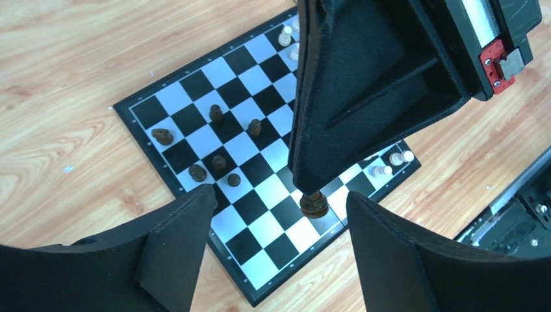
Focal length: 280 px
What depth does the camera see pixel (164, 49) at (metres)? Round it.
The distance from the camera to pixel (164, 49) is 0.36 metres.
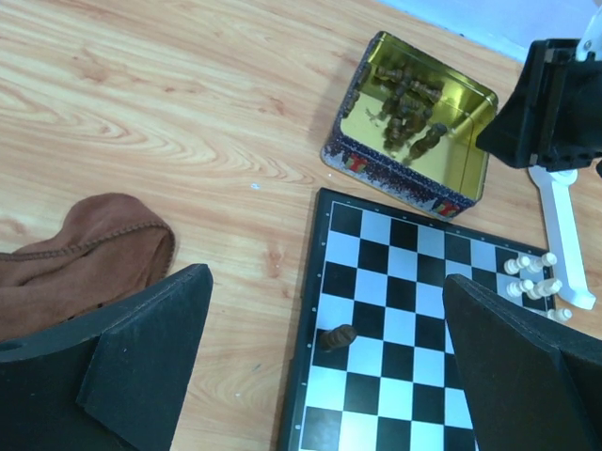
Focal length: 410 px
What depth does the camera see pixel (213, 141) at (metres)? Round it.
The distance from the camera to pixel (213, 141) is 0.42 metres.
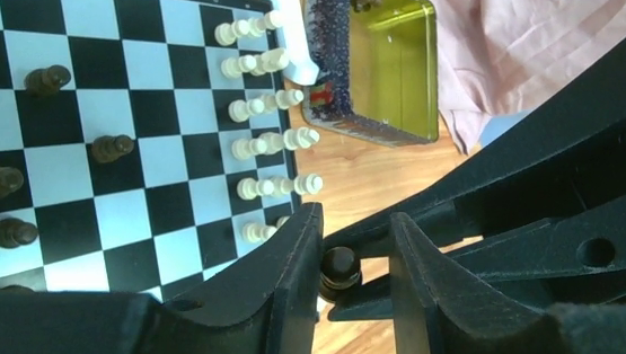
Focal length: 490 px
What depth does the camera see pixel (117, 196) at (metres)? Round it.
The distance from the camera to pixel (117, 196) is 0.30 metres.
